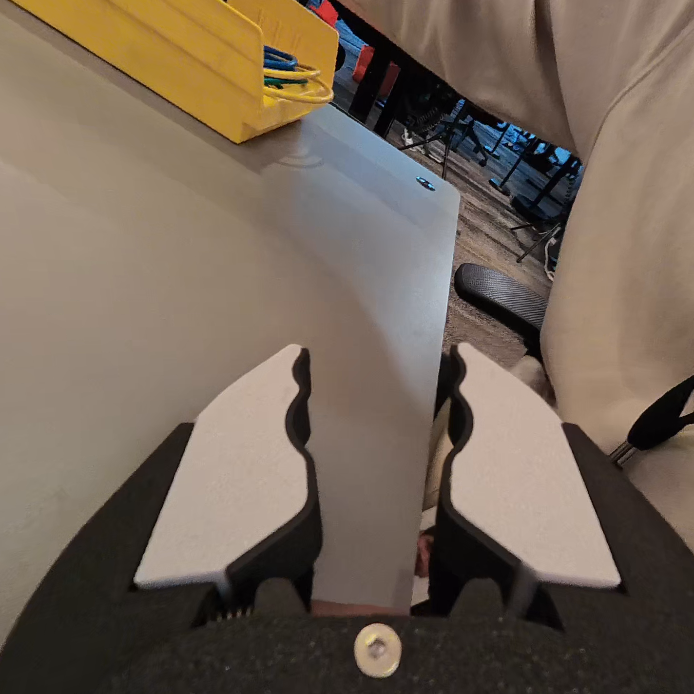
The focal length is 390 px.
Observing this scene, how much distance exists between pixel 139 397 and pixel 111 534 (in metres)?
0.144

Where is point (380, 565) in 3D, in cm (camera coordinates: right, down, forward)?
(1.7, 11.0, 18.7)

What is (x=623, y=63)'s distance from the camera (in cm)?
27.1

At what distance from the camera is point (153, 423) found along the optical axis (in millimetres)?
194

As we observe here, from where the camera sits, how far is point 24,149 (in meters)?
0.289

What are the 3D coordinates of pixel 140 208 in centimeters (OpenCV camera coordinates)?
(-14.1, -9.4, 29.8)

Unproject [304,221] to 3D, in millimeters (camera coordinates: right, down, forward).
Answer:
(-36, -115, 384)

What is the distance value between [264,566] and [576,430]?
2.80 inches

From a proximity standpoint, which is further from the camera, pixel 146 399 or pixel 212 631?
pixel 146 399

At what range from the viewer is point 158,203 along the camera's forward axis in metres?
0.309

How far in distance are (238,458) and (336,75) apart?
4199 millimetres

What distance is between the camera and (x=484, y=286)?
438 millimetres

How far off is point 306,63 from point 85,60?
0.247m

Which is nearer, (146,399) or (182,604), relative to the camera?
(182,604)

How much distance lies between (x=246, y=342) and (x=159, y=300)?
5.4 centimetres

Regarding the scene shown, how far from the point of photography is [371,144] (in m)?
0.633

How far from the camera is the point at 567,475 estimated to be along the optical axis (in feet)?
0.237

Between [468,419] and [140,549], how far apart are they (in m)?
0.069

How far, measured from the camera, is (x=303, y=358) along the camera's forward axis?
4.69 inches

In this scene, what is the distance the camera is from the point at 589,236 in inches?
10.96
